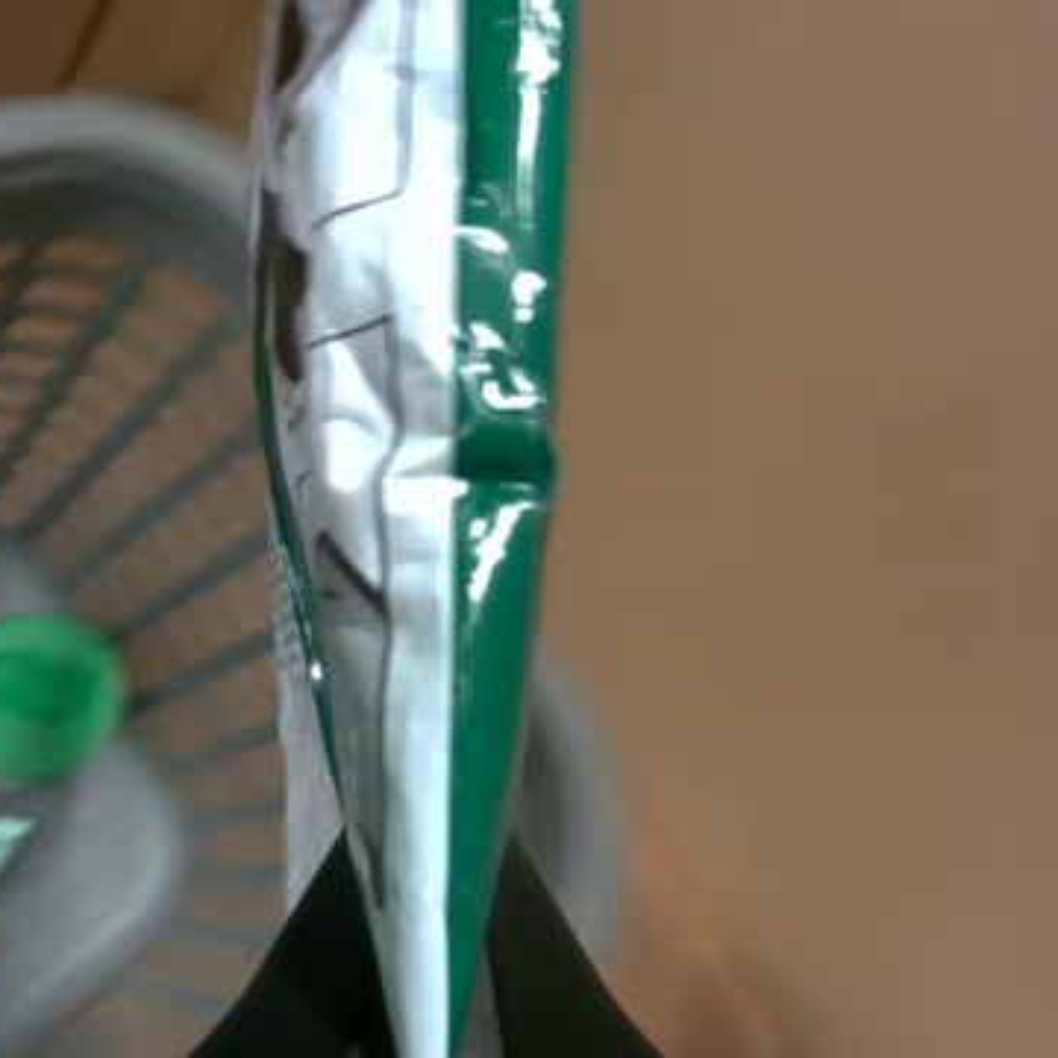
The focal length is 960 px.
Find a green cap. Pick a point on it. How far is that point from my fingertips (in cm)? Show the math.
Where the fingertips would meet: at (422, 869), depth ≈ 9.5 cm
Green cap: at (33, 677), depth ≈ 36.9 cm
Ahead = object depth - fingertip depth = 36.9 - 9.5 = 27.4 cm
Right of the fingertips ≈ -15.4 cm
Down from the fingertips ≈ 2.3 cm
Distance = √(ahead² + right² + down²) = √(27.4² + (-15.4)² + 2.3²) = 31.5 cm
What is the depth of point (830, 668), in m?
0.581
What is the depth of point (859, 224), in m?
0.451
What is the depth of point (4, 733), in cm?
36.2
